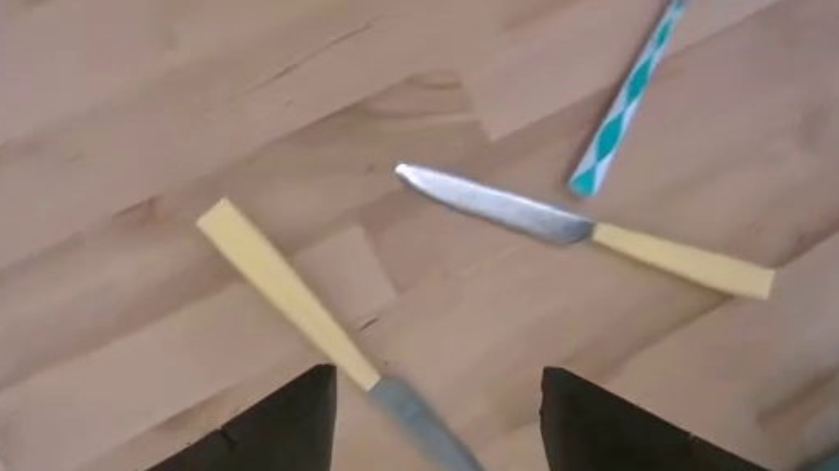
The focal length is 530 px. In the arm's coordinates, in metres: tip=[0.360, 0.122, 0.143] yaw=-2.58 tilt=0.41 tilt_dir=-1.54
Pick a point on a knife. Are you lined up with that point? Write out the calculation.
Knife: at (537, 219)
Where the gripper would land: (350, 331)
Error right in the picture ~ 0.097 m
Error up in the picture ~ 0.056 m
Picture right, in the arm's axes = (cos(yaw), sin(yaw)) = (cos(-2.58), sin(-2.58)) = (-0.846, -0.533)
Picture up, in the arm's axes = (-sin(yaw), cos(yaw)) = (0.533, -0.846)
Move = error right * picture right + error up * picture up = 0.097 * (-0.846, -0.533) + 0.056 * (0.533, -0.846) = (-0.052, -0.099) m
Target = tip + move = (0.360, 0.122) + (-0.052, -0.099) = (0.308, 0.023) m
Length of the move = sqrt((-0.052)**2 + (-0.099)**2) = 0.112 m
Lined up (within 0.02 m)? 0.112 >= 0.02, so no
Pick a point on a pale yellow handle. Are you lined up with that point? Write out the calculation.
Pale yellow handle: at (227, 227)
Where the gripper would land: (350, 331)
Error right in the picture ~ -0.056 m
Error up in the picture ~ 0.047 m
Picture right, in the arm's axes = (cos(yaw), sin(yaw)) = (cos(-2.58), sin(-2.58)) = (-0.846, -0.533)
Picture up, in the arm's axes = (-sin(yaw), cos(yaw)) = (0.533, -0.846)
Move = error right * picture right + error up * picture up = -0.056 * (-0.846, -0.533) + 0.047 * (0.533, -0.846) = (0.072, -0.010) m
Target = tip + move = (0.360, 0.122) + (0.072, -0.010) = (0.432, 0.112) m
Length of the move = sqrt(0.072**2 + (-0.010)**2) = 0.073 m
Lined up (within 0.02 m)? 0.073 >= 0.02, so no
